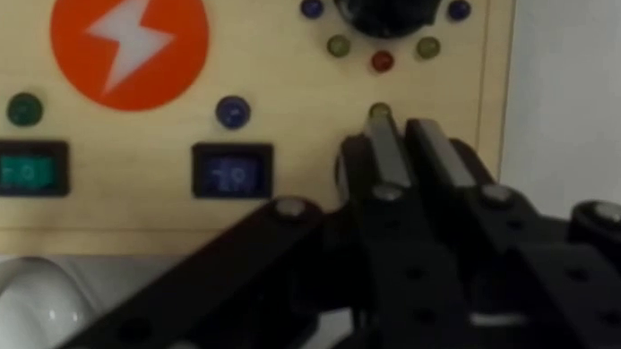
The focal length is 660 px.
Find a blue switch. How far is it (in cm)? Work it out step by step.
Position in the image: (234, 170)
Edge pixels: (192, 170), (271, 172)
Span in pixels = √((271 - 192)² + (172 - 170)²) = 79 px
Physical span ≈ 2.1 cm
Depth = focal length × physical span / span in pixels = 660 × 2.1 / 79 = 17.5 cm
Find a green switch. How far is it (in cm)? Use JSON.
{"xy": [28, 168], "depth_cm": 17.0}
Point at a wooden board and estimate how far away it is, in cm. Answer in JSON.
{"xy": [263, 48], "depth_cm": 16.6}
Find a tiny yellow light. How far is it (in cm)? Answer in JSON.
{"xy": [379, 110], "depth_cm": 16.8}
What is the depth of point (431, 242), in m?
0.107
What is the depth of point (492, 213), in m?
0.124
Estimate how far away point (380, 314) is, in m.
0.090
